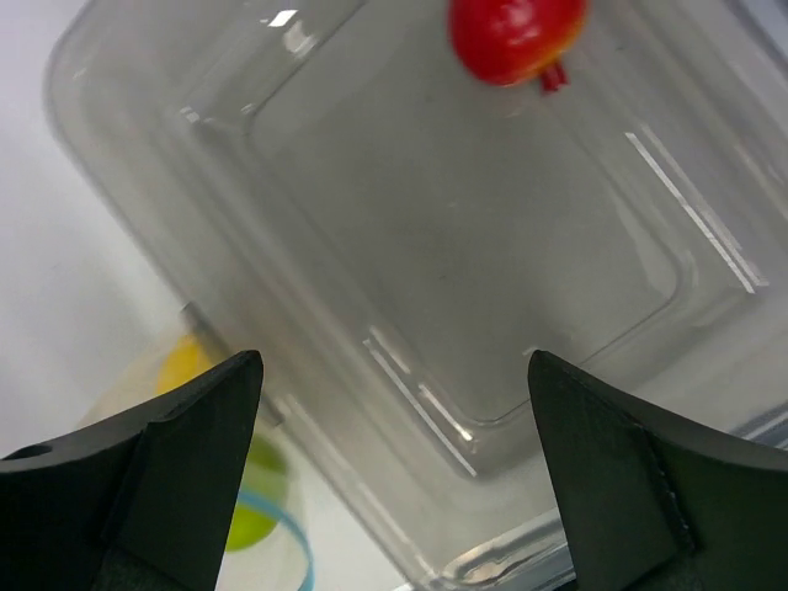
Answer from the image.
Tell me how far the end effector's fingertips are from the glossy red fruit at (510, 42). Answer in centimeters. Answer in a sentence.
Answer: The gap between the jaw tips and the glossy red fruit at (510, 42) is about 20 centimeters.
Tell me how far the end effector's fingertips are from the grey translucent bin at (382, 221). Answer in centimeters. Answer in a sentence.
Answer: The gap between the jaw tips and the grey translucent bin at (382, 221) is about 21 centimeters.
